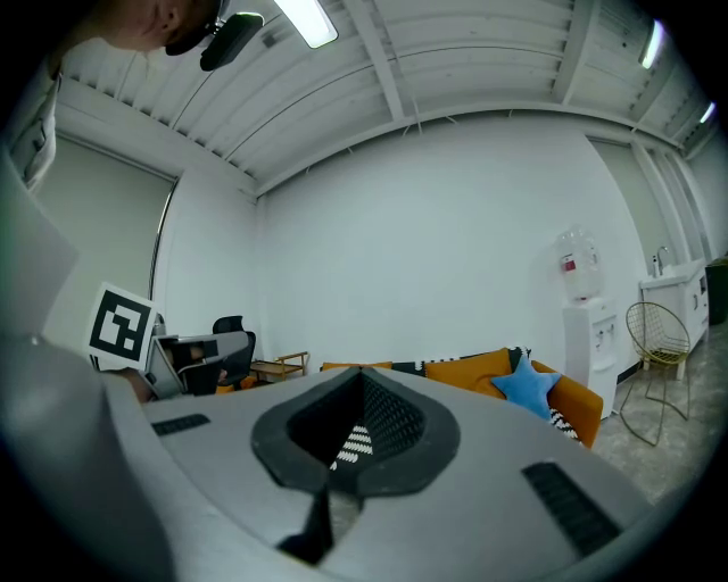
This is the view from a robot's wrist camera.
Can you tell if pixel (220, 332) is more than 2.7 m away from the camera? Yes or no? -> no
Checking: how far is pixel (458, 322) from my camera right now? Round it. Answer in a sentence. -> In this image, the depth of pixel (458, 322) is roughly 1.1 m.
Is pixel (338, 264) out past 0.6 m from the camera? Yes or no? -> yes
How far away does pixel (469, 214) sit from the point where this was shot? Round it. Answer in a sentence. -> Looking through the camera, pixel (469, 214) is about 1.1 m away.
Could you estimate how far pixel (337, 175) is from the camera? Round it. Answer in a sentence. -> Pixel (337, 175) lies at roughly 1.6 m from the camera.
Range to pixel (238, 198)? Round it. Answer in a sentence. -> The camera's distance to pixel (238, 198) comes out to 1.6 m.
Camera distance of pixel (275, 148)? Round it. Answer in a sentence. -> The photo places pixel (275, 148) at a depth of 1.4 m.
